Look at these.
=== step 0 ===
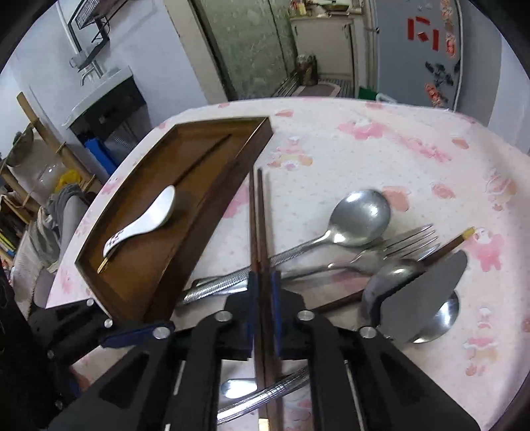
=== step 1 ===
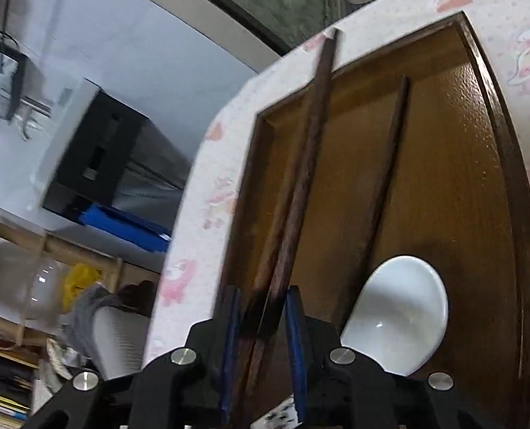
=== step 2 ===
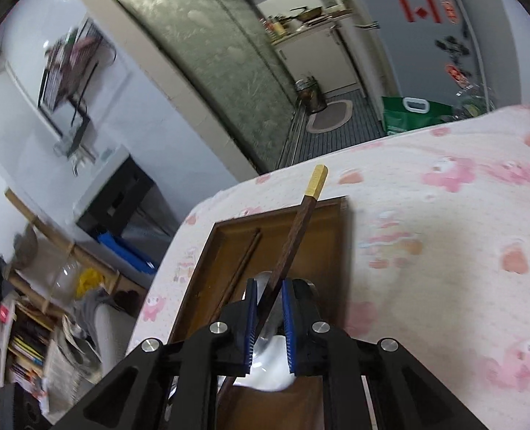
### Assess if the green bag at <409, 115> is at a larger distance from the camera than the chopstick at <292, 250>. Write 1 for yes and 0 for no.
1

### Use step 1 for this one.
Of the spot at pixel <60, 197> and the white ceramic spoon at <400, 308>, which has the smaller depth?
The white ceramic spoon at <400, 308>

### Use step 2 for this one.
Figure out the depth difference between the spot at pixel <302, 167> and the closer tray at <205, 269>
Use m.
~0.060 meters

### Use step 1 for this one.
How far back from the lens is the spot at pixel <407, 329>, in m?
~0.107 meters

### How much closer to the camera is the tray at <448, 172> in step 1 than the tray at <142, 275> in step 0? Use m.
0.035 meters

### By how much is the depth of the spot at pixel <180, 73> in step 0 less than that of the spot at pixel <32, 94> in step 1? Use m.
0.254 meters

